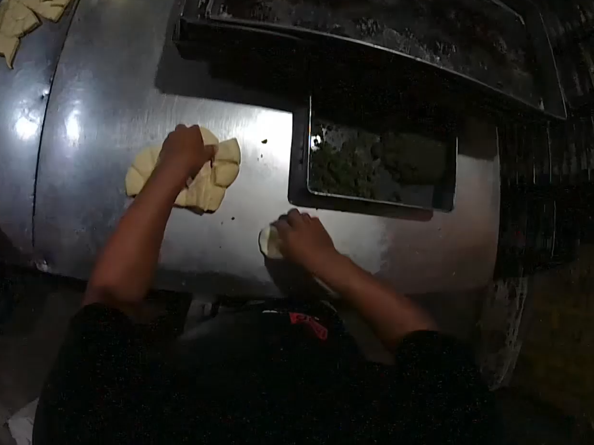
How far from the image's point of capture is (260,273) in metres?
0.582

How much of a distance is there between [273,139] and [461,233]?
1.870 ft

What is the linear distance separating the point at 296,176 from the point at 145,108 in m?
0.343

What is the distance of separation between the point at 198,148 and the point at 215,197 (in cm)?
10.6

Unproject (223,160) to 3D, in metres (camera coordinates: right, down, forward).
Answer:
(-0.135, -0.115, 0.526)

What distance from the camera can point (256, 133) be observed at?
1.867ft

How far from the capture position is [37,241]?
0.472 meters

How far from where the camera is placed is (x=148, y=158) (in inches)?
19.46

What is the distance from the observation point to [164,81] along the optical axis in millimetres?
511

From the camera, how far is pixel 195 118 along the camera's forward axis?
535mm

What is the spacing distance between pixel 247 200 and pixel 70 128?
430mm

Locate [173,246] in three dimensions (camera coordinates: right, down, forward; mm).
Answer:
(-244, 49, 548)

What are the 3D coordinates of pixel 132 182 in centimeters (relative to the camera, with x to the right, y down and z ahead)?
(-30.3, -7.3, 48.3)

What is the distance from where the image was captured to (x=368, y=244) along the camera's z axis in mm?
633

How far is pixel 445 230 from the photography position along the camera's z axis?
0.712m

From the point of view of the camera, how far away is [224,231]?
56.5 centimetres

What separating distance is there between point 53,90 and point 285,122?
557 mm

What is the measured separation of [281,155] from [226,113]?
14.2 centimetres
